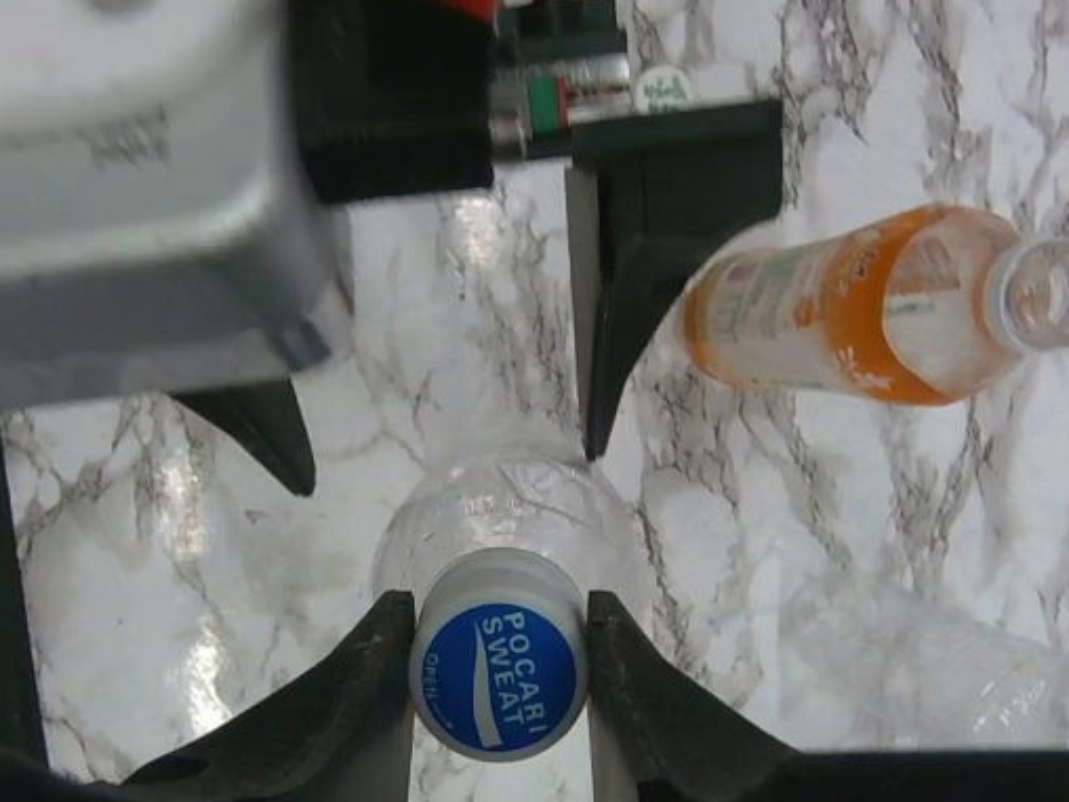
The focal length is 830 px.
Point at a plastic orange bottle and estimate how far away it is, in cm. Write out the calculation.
Location: (918, 308)
Edge pixels: (881, 222), (926, 402)
Apparent span = sqrt((926 - 881)**2 + (402 - 222)**2) = 186 px
Real span ~ 5.9 cm
Distance = focal length * real span / apparent span = 830 * 5.9 / 186 = 26.3 cm
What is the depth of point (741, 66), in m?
0.401
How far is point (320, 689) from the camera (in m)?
0.099
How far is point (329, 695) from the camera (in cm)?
9.6
